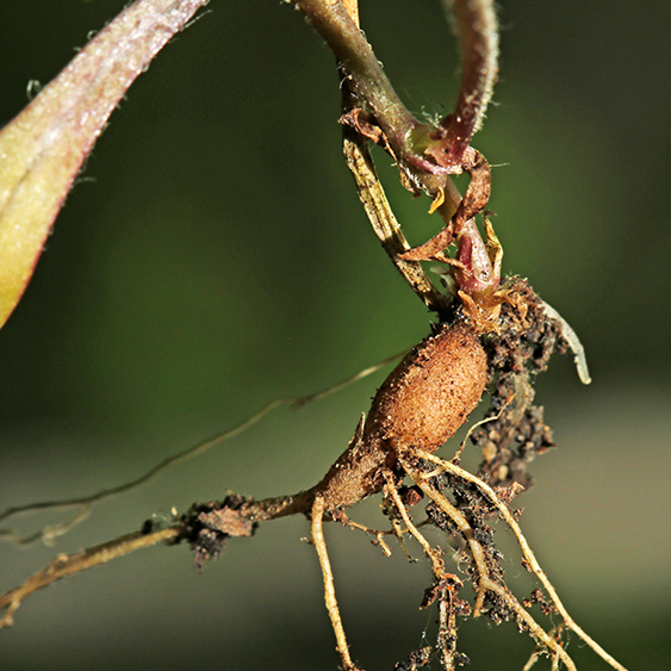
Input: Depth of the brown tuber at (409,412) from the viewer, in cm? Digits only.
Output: 8.5
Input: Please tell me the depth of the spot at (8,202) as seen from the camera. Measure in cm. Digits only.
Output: 7.2
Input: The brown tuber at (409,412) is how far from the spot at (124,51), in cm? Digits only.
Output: 2.7
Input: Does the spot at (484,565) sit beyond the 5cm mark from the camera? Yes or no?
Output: Yes
